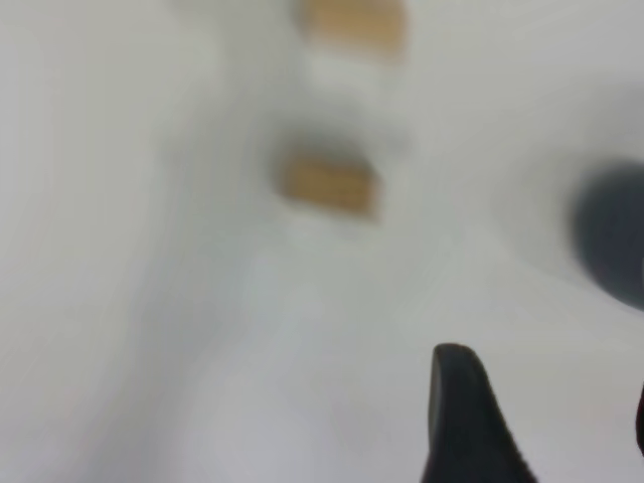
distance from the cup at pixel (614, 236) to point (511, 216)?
Approx. 7.9 cm
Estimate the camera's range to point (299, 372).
Approx. 45.5 cm
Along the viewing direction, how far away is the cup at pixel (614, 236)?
Approx. 45.4 cm
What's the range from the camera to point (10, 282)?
Approx. 41.9 cm
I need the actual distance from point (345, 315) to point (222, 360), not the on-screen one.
Approx. 9.5 cm
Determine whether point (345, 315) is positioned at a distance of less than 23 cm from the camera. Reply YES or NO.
NO
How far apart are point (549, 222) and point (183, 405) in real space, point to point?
Approx. 29.7 cm
